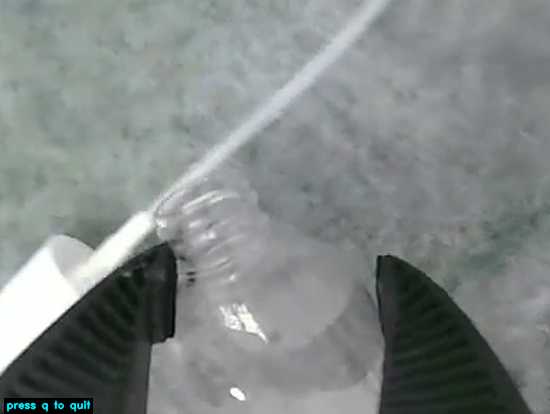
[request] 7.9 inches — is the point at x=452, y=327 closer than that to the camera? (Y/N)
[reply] Y.
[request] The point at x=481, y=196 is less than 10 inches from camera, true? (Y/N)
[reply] Y.
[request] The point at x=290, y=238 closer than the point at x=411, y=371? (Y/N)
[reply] N.
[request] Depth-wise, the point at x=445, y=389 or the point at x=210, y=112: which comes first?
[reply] That's the point at x=445, y=389.
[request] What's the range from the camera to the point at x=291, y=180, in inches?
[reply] It's 5.7 inches away.
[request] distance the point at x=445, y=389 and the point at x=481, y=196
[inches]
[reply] Straight line: 2.7 inches.
